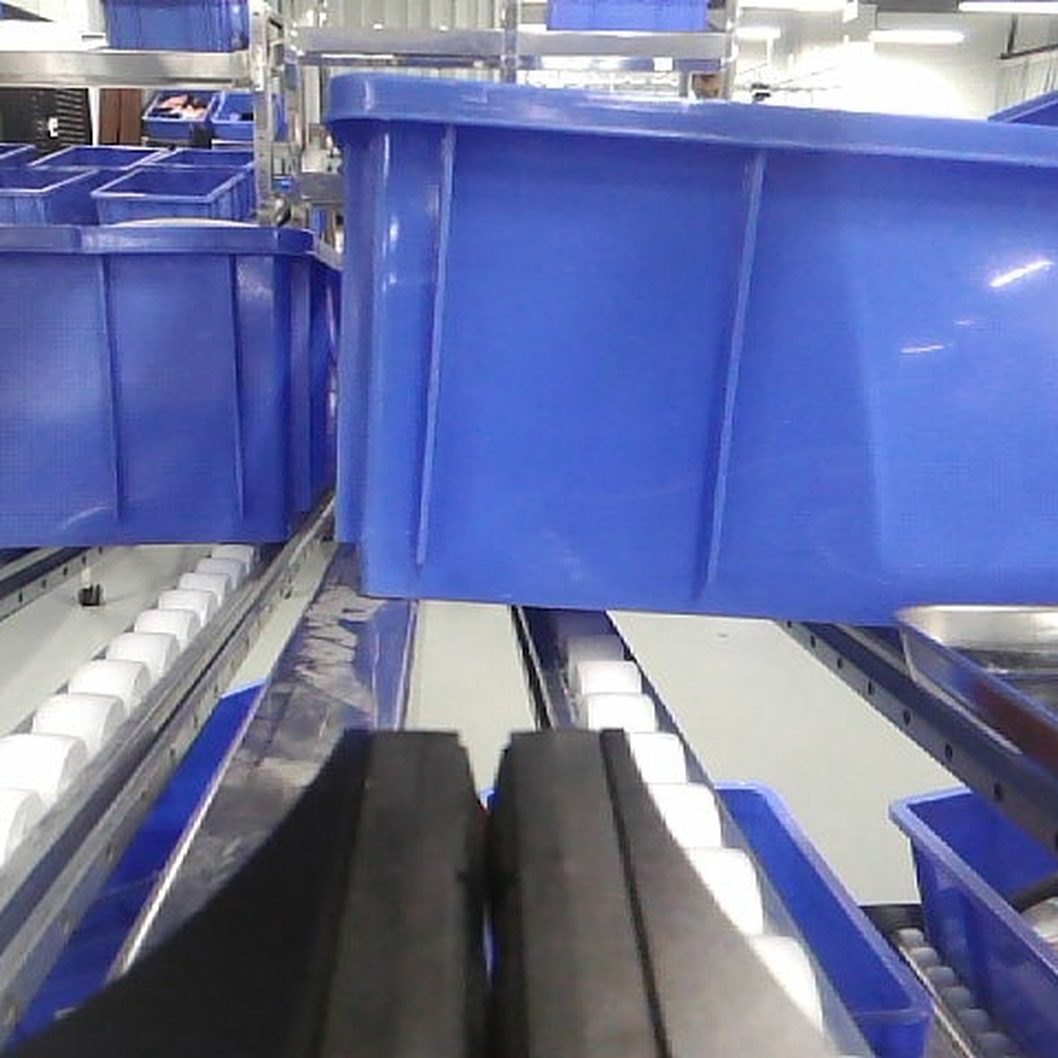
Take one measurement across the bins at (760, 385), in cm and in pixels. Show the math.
Physical size: about 17.1 cm
Edges: (749, 615), (774, 109)
Apparent size = sqrt((774 - 749)^2 + (615 - 109)^2) = 507 px
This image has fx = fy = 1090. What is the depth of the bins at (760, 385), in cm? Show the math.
Depth = focal length * physical size / apparent size = 1090 * 17.1 / 507 = 36.8 cm
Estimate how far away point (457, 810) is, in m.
0.093
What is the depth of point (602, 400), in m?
0.368
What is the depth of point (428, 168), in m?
0.345
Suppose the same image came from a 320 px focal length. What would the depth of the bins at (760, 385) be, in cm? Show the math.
Depth = focal length * physical size / apparent size = 320 * 17.1 / 507 = 10.8 cm
